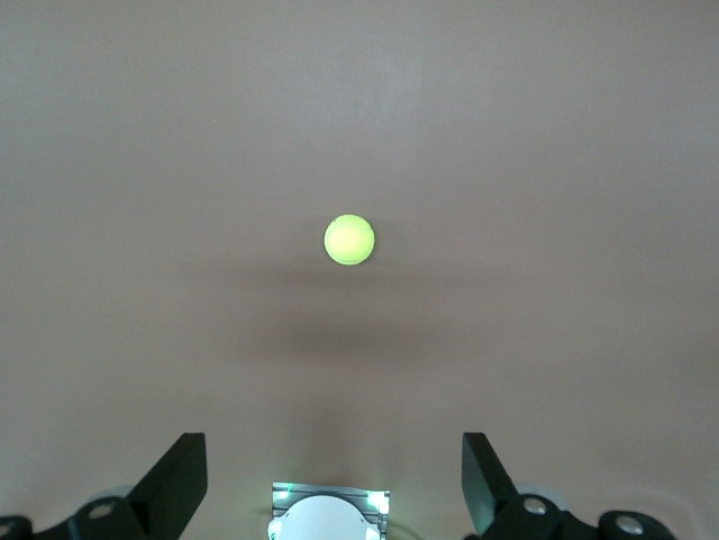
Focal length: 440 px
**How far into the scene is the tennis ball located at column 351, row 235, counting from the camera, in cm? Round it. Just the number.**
55

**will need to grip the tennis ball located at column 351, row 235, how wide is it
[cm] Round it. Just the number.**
6

